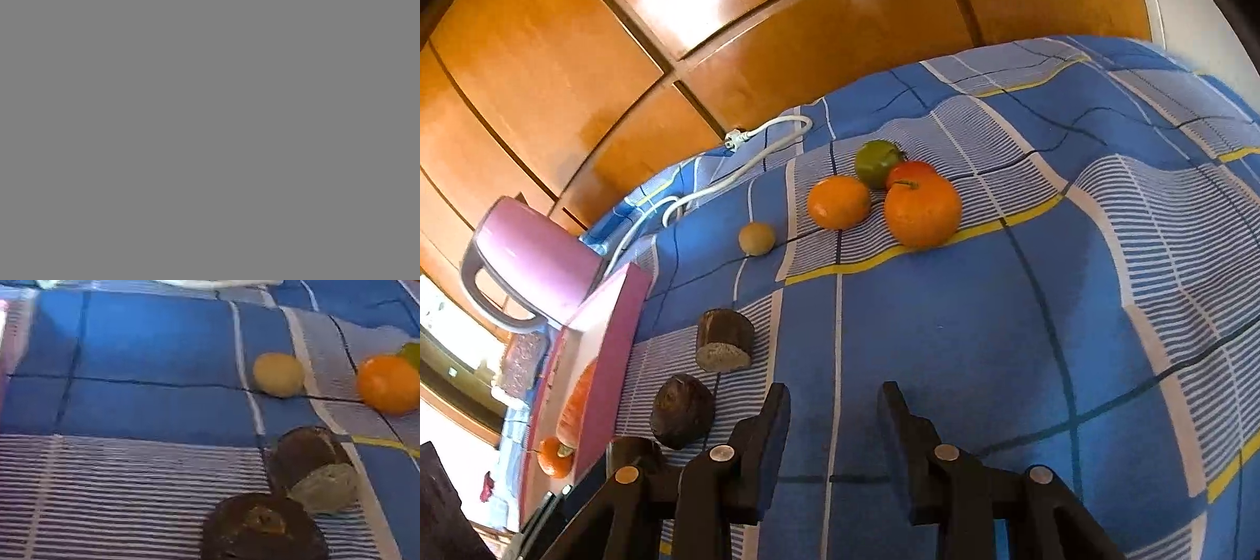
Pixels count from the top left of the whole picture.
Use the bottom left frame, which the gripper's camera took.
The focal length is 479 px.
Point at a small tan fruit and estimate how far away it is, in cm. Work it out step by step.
Pixel: (278, 373)
Edges: (252, 375), (305, 375)
Size in pixels = 305 − 252 = 53 px
True size ≈ 2.9 cm
Depth = focal length × true size ÷ size in pixels = 479 × 2.9 ÷ 53 = 26.2 cm
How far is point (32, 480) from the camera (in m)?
0.183
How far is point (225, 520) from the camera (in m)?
0.155
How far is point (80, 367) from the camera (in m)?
0.254
